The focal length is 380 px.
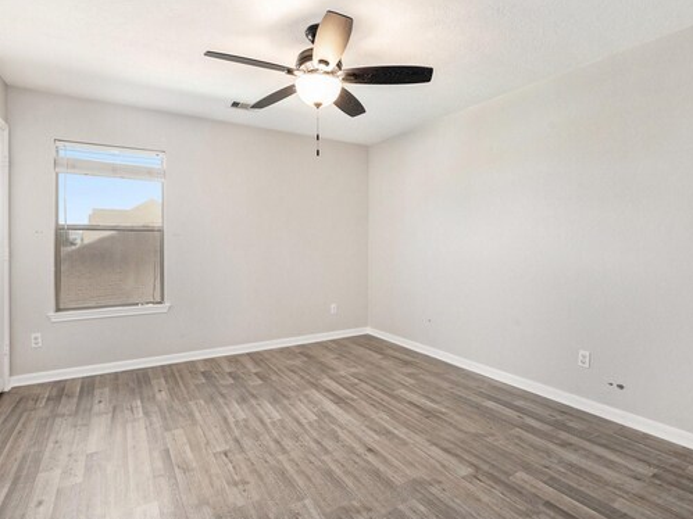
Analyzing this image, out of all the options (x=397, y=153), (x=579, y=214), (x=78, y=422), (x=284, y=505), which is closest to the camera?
(x=284, y=505)

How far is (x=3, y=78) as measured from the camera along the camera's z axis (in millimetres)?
2832

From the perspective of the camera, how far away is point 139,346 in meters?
3.66

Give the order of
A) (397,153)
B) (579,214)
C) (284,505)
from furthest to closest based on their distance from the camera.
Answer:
(397,153)
(579,214)
(284,505)

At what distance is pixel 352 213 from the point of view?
505 centimetres

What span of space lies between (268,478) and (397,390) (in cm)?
151

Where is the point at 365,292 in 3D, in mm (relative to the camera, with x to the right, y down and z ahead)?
(248, 441, 5215)

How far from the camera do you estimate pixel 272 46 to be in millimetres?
2466

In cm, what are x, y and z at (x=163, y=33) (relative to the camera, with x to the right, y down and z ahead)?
(-118, -144, 228)

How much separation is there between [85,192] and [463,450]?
3780 mm

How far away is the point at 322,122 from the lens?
13.5ft

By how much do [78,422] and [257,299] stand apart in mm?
2103

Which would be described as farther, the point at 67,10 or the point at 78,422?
the point at 78,422

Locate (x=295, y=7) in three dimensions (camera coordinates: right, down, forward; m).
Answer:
(-0.29, -1.42, 2.05)

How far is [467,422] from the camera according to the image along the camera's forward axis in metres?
2.72

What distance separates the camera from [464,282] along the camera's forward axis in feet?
12.8

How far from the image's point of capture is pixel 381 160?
4.93 metres

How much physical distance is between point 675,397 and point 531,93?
2.43 meters

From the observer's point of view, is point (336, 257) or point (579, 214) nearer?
point (579, 214)

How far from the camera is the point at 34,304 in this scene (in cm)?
317

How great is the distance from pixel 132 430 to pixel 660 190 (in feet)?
12.5

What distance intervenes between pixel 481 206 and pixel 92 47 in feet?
11.2

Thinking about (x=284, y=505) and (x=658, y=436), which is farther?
(x=658, y=436)
